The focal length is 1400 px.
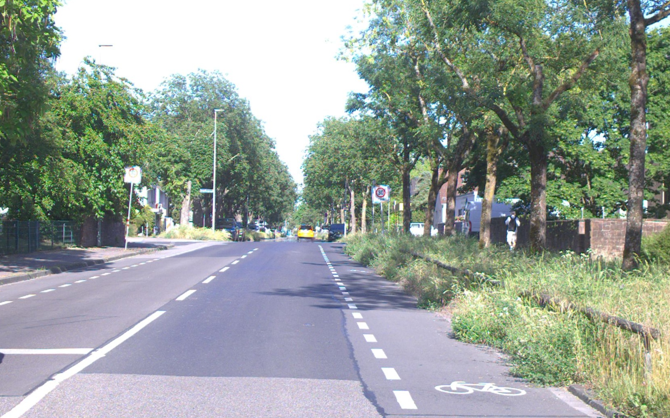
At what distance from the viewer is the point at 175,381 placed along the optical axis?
11.7m

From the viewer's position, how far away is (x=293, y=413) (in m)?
10.2

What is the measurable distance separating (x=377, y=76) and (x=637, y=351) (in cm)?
4572

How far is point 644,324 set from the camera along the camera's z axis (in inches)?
445

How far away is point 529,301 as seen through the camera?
15.6 m

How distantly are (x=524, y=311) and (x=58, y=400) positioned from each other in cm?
646

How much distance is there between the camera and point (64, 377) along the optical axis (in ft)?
38.5

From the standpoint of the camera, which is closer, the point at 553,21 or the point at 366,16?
the point at 553,21

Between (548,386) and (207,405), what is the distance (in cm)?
334

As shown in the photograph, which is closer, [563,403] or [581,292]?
[563,403]

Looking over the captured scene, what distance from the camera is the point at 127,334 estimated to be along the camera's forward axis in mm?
16070

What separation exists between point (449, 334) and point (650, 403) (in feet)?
25.3

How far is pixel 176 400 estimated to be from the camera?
34.8ft

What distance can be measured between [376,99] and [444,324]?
39.9 meters

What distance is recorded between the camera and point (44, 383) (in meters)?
11.4

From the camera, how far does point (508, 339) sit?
651 inches

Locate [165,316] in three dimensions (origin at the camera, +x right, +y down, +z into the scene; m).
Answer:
(-2.32, 1.47, 19.15)

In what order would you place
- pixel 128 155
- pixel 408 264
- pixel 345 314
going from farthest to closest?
pixel 128 155 → pixel 408 264 → pixel 345 314

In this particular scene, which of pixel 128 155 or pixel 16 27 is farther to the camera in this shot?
pixel 128 155

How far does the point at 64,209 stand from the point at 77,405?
4643 cm

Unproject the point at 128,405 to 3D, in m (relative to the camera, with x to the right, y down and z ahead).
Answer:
(-1.56, 1.48, 10.56)

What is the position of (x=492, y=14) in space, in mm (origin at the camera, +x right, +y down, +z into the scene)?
(3366, -4139, 29992)

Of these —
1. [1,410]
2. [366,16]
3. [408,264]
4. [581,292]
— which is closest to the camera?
[1,410]
